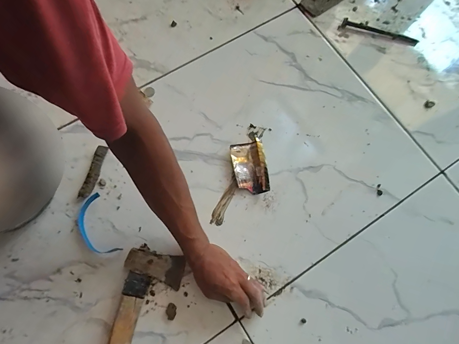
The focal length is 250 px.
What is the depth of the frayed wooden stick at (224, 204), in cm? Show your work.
Edge pixels: (233, 178), (214, 224)
True span ≈ 9.9 cm
Span in the image = √((233 − 214)² + (224 − 178)²) = 50 px
Depth = focal length × true span / span in the image = 250 × 9.9 / 50 = 49.5 cm
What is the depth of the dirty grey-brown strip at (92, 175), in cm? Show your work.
Edge pixels: (104, 146), (82, 199)
True span ≈ 11.3 cm
Span in the image = √((104 − 82)² + (199 − 146)²) = 57 px
Depth = focal length × true span / span in the image = 250 × 11.3 / 57 = 49.6 cm
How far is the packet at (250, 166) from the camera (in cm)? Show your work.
Edge pixels: (245, 143), (255, 194)
True span ≈ 10.3 cm
Span in the image = √((255 − 245)² + (194 − 143)²) = 52 px
Depth = focal length × true span / span in the image = 250 × 10.3 / 52 = 49.5 cm
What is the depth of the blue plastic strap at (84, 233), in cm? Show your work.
Edge pixels: (87, 198), (110, 253)
True span ≈ 11.0 cm
Span in the image = √((110 − 87)² + (253 − 198)²) = 60 px
Depth = focal length × true span / span in the image = 250 × 11.0 / 60 = 45.8 cm
